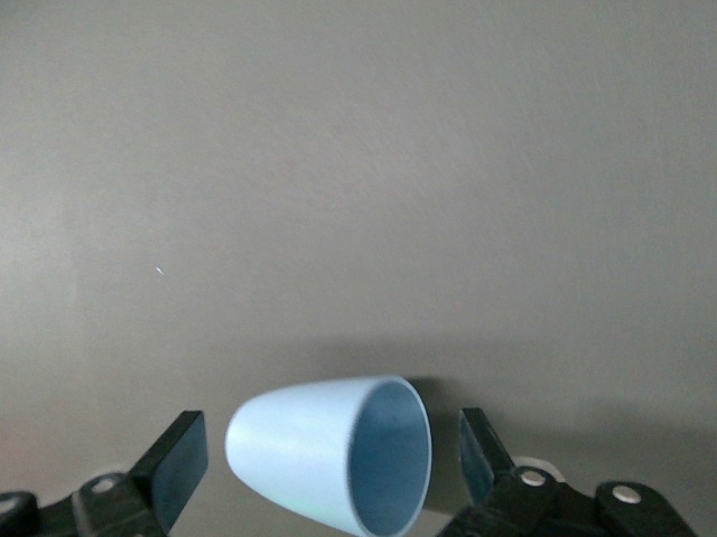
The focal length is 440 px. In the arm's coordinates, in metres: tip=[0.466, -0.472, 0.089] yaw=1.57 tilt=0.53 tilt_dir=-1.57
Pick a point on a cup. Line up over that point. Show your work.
Cup: pixel (334, 450)
Where the gripper would land: (430, 368)
Gap right in the picture: about -0.015 m
Gap up in the picture: about -0.019 m
Picture right, in the arm's axes = (cos(yaw), sin(yaw)) = (cos(1.57), sin(1.57)) = (0.001, 1.000)
Picture up, in the arm's axes = (-sin(yaw), cos(yaw)) = (-1.000, 0.001)
Move = gap right * picture right + gap up * picture up = -0.015 * (0.001, 1.000) + (-0.019) * (-1.000, 0.001) = (0.019, -0.015) m
Goal = tip + move = (0.466, -0.472) + (0.019, -0.015) = (0.485, -0.487) m
Length of the move = sqrt(0.019^2 + (-0.015)^2) = 0.024 m
Lined up already (within 0.02 m)? 0.024 >= 0.02, so no
